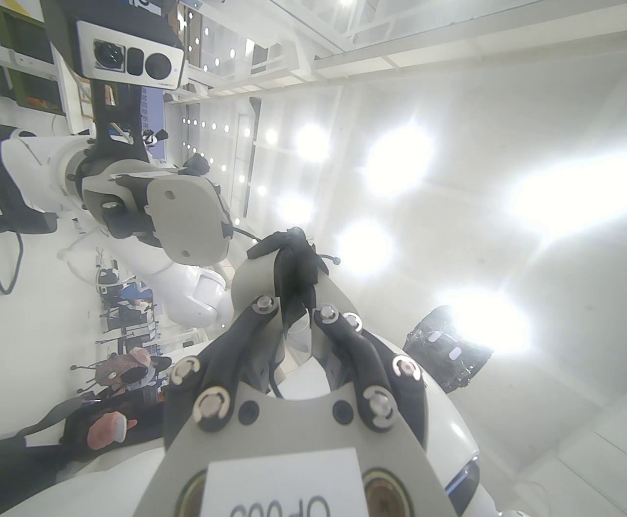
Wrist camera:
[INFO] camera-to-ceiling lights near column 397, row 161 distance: 4.06 m
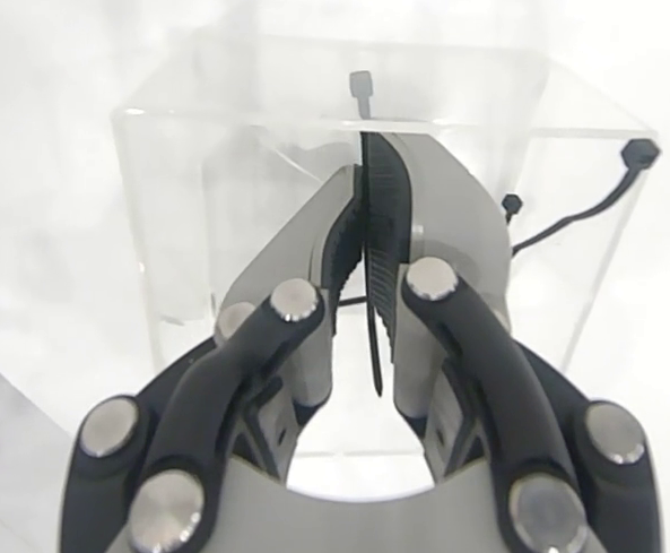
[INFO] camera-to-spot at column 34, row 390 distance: 0.20 m
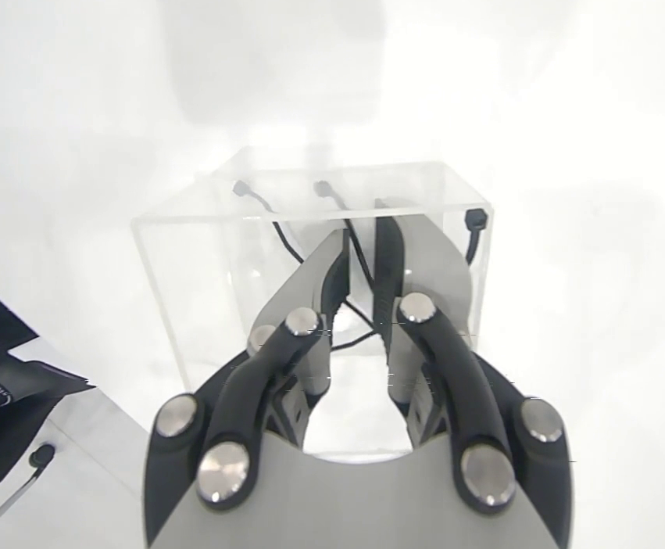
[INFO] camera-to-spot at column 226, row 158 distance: 0.13 m
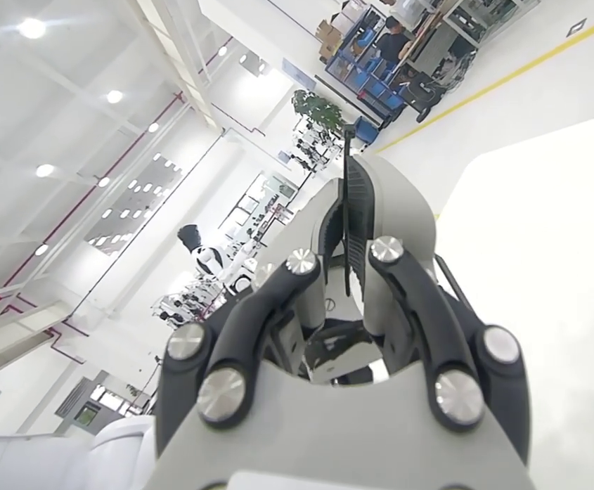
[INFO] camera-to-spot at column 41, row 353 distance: 7.05 m
